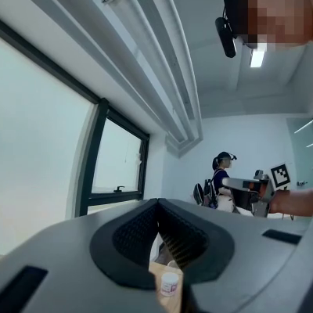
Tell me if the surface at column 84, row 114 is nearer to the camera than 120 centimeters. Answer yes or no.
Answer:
Yes
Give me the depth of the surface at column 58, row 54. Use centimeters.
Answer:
46.1 centimeters
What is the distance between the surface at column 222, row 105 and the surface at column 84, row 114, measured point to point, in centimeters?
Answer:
274.8 centimeters
